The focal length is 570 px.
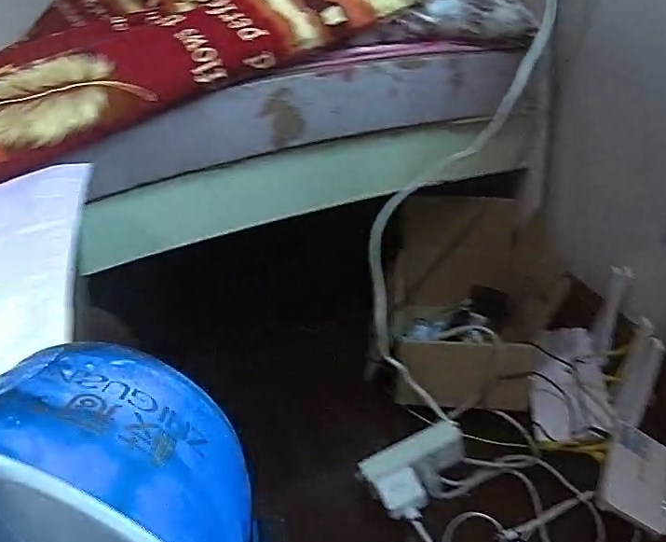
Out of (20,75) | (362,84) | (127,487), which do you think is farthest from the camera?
(362,84)

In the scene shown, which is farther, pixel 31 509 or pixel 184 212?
pixel 184 212

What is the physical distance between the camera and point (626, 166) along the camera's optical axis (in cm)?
79.1

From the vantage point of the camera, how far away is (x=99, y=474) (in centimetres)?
7.4

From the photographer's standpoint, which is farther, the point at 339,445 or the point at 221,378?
the point at 221,378

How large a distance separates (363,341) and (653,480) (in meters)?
0.517

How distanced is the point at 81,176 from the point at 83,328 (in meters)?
0.261

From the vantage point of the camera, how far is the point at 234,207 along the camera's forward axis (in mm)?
757

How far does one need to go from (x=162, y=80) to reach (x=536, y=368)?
0.656 metres

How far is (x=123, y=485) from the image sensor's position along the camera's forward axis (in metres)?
0.076

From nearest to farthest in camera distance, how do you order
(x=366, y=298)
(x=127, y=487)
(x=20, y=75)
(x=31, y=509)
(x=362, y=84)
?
(x=127, y=487)
(x=31, y=509)
(x=20, y=75)
(x=362, y=84)
(x=366, y=298)

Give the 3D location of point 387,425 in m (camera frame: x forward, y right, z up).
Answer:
(0.795, 0.081, -0.217)

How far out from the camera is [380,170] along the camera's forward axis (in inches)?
32.54

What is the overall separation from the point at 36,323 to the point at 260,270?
888 mm

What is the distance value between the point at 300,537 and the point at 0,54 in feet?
3.507

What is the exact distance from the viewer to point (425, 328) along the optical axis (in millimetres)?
914

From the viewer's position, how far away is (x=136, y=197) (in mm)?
684

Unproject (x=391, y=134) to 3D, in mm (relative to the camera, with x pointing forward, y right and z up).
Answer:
(805, 87, 196)

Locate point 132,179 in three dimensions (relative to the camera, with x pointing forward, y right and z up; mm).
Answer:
(669, -240, 119)

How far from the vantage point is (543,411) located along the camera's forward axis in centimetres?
76.6

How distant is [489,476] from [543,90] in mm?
608

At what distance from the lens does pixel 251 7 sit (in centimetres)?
68.8

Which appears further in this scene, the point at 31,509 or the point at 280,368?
the point at 280,368
